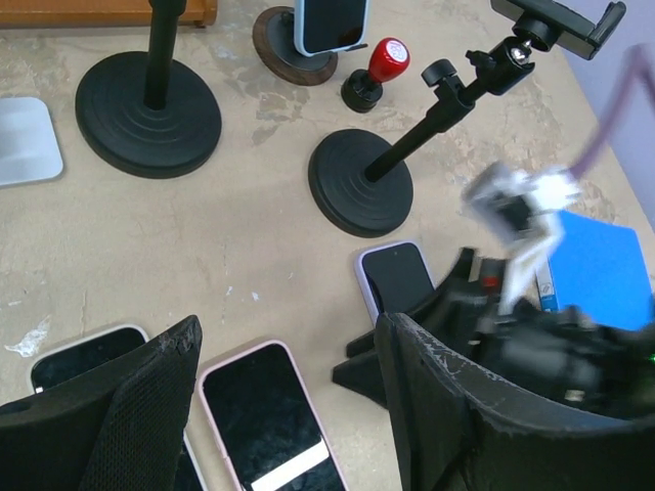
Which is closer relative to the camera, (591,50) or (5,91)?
(591,50)

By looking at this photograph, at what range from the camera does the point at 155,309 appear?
0.320 metres

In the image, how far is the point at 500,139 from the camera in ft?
1.850

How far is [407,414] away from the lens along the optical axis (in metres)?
0.121

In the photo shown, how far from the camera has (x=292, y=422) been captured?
32.8 cm

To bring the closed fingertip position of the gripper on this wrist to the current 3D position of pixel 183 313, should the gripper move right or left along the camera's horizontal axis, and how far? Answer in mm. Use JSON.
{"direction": "left", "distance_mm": 98}

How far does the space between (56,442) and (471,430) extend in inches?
2.57

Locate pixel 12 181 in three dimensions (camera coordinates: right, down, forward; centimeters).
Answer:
(-21.9, -4.4, 30.0)

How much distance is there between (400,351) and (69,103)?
0.336 metres

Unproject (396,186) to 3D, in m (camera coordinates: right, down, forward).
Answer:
(0.069, -0.059, 0.441)

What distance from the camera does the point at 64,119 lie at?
33.3cm

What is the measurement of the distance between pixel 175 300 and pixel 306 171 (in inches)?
6.72

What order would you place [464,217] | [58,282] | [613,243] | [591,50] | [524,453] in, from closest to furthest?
1. [524,453]
2. [591,50]
3. [58,282]
4. [464,217]
5. [613,243]

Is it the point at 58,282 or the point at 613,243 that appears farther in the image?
the point at 613,243

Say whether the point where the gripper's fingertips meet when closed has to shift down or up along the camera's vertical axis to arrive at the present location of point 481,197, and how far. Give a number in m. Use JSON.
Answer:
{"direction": "up", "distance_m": 0.051}

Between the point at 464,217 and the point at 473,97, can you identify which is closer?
the point at 473,97

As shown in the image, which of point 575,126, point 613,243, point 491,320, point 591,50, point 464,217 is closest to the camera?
point 491,320

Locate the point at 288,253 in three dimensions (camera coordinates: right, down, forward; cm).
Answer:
(-3.4, 0.7, 38.2)

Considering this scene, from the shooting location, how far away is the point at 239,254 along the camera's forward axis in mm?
363

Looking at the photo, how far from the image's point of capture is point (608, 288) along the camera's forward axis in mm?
546

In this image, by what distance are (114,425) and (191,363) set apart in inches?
1.93

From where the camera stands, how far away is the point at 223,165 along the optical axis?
1.250 feet

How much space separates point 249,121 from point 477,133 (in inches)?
11.60

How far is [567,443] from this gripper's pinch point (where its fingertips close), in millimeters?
108

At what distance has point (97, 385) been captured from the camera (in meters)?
0.086

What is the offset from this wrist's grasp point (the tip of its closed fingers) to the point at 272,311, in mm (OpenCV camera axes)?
(-35, 28, 212)

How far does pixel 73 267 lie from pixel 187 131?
0.448 ft
